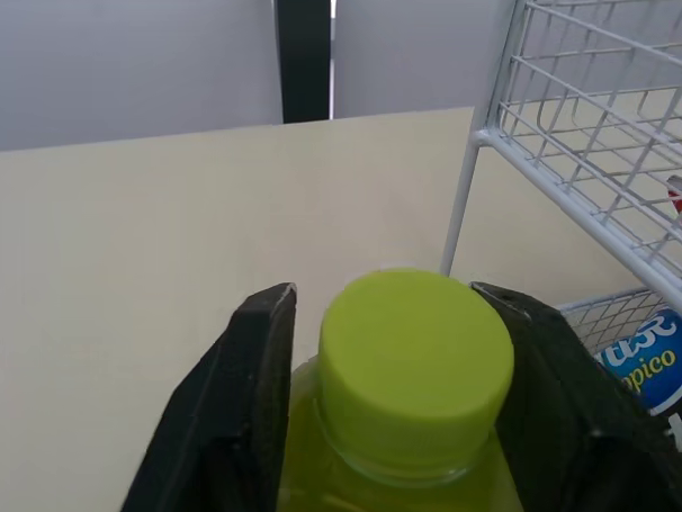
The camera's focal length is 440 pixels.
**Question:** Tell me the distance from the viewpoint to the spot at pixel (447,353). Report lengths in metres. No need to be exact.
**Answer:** Estimated at 0.06 m.

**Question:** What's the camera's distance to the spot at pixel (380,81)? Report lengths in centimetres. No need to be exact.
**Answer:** The depth is 64 cm.

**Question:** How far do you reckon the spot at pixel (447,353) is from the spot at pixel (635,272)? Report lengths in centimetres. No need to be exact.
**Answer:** Around 6 cm.

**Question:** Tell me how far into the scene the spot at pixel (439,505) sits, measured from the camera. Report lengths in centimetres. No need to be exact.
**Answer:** Estimated at 7 cm.

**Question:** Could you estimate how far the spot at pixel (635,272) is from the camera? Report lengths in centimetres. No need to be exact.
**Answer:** That's 9 cm.

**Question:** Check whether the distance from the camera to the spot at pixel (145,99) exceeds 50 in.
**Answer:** no

